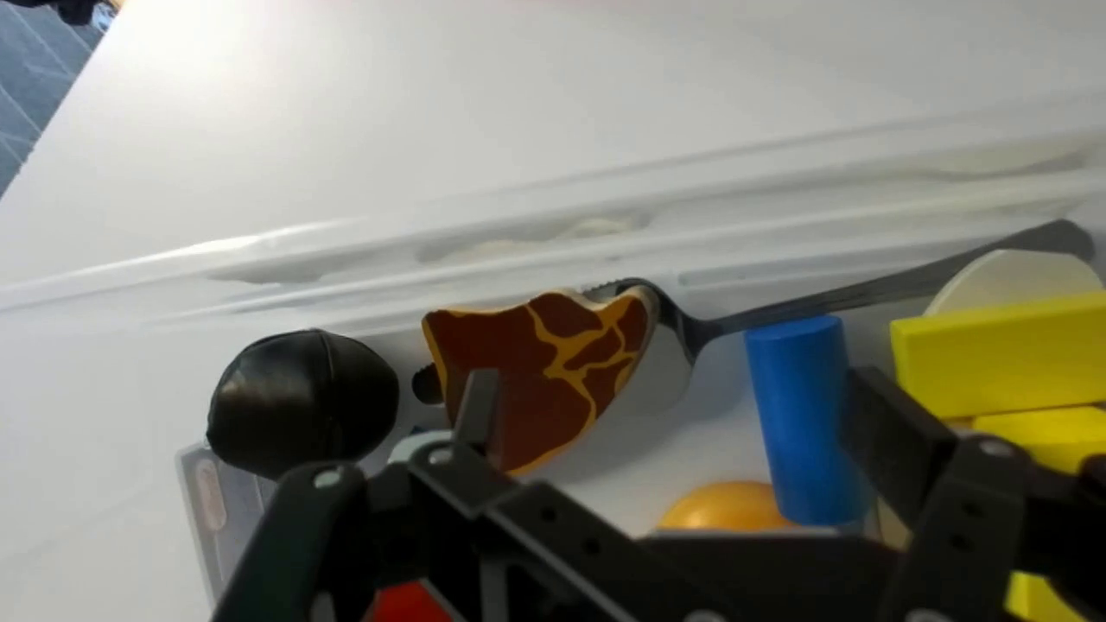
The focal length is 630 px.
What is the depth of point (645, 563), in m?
0.08
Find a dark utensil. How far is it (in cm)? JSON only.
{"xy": [821, 297], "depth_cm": 21.1}
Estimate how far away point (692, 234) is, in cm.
22.3
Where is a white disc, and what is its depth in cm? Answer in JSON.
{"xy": [1020, 276], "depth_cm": 18.8}
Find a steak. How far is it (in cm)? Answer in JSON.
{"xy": [545, 371], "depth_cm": 21.3}
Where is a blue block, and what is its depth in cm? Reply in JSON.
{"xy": [804, 424], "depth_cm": 19.3}
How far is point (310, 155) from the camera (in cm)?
25.2
